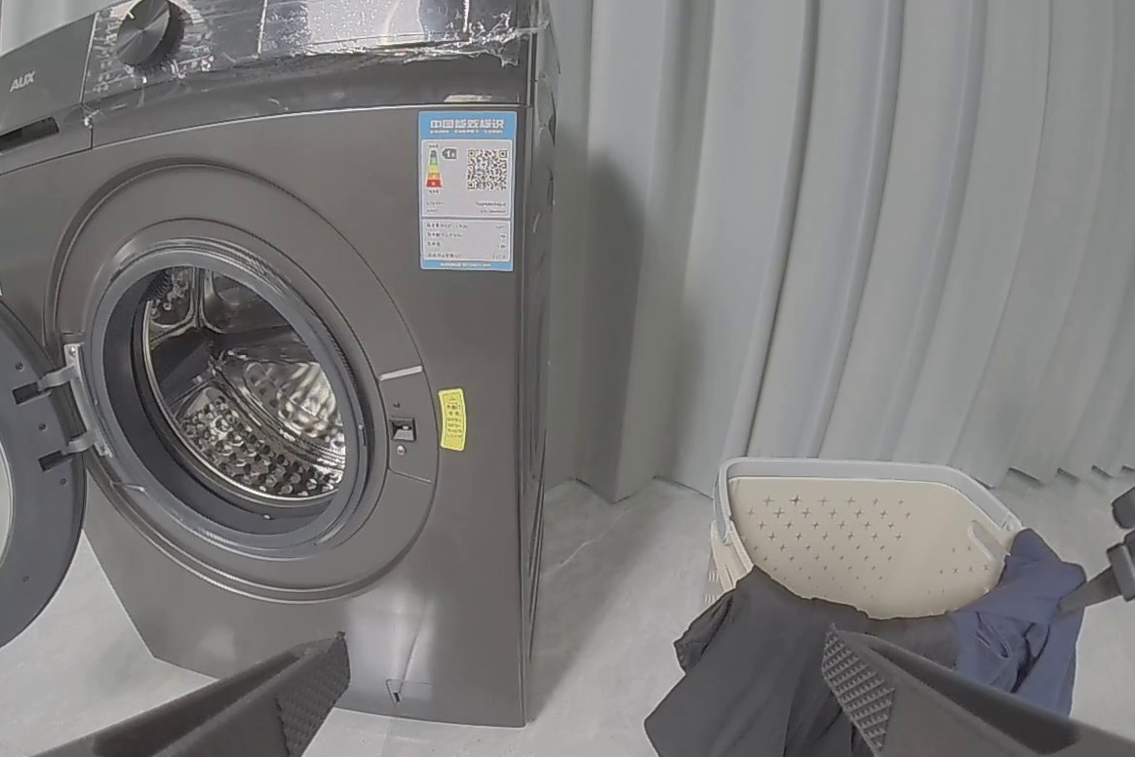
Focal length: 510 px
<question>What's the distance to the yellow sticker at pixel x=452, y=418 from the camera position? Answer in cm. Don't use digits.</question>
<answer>Forty-one centimetres</answer>
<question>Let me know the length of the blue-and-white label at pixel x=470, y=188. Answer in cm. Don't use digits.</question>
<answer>Eleven centimetres</answer>
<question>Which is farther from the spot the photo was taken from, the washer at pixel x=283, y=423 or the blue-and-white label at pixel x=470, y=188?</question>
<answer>The washer</answer>
